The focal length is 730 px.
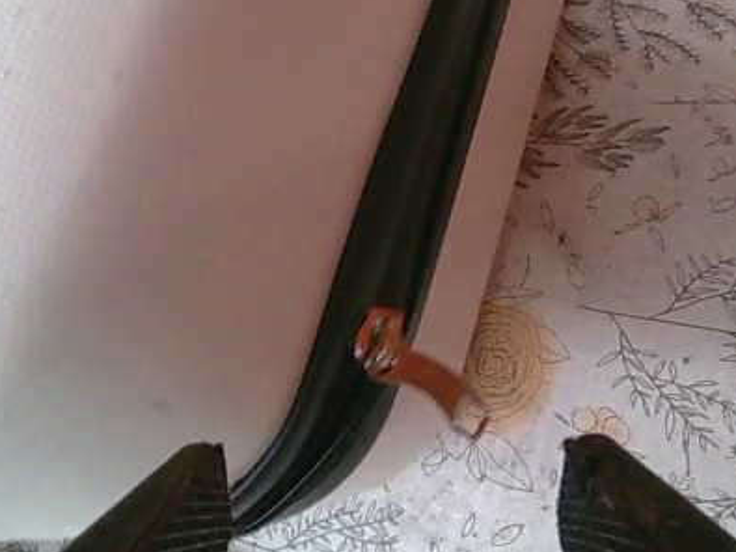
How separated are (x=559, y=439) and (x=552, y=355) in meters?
0.028

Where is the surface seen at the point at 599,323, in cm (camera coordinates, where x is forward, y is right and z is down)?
(25.0, 8.0, 1.6)

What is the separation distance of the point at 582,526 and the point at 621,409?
16.5 cm

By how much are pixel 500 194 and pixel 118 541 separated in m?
0.202

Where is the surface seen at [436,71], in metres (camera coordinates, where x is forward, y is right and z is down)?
(0.161, 0.016, -0.046)

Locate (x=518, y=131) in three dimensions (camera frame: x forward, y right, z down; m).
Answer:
(0.256, 0.054, -0.052)

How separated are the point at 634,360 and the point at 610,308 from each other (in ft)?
0.063

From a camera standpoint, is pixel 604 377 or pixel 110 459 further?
pixel 604 377

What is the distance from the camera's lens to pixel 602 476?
0.079 meters

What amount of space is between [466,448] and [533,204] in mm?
92

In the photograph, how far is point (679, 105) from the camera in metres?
0.256

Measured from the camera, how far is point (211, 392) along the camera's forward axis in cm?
13.7

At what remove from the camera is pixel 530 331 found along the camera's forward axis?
0.849 feet

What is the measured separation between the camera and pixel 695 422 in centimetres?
23.1

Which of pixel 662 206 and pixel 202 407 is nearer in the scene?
pixel 202 407

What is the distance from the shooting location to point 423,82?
0.160 meters

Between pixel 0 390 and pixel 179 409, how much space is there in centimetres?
3.1

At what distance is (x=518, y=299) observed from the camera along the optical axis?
26.3 centimetres

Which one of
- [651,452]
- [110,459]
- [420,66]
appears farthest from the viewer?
[651,452]

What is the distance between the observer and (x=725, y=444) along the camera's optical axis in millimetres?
226

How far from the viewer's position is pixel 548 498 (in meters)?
0.244

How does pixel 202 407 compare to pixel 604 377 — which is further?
pixel 604 377

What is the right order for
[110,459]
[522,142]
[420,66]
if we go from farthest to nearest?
[522,142] > [420,66] > [110,459]
